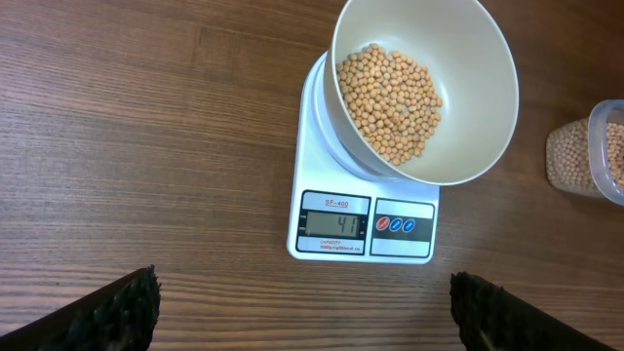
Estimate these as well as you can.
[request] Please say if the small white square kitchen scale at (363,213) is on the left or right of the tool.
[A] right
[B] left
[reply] A
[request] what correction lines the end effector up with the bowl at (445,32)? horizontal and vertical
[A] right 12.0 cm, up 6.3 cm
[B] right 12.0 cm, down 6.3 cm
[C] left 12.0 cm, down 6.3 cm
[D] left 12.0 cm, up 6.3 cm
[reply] A
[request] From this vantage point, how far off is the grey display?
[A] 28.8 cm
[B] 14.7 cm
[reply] A
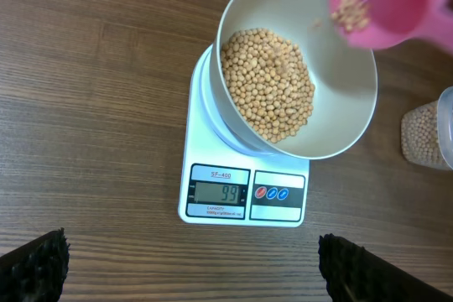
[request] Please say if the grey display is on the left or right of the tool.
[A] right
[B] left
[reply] A
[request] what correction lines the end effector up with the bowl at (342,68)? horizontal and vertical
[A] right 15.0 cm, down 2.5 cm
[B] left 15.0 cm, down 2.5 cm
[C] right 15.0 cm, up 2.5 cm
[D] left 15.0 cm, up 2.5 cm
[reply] C
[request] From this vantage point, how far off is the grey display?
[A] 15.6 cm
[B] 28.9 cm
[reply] B
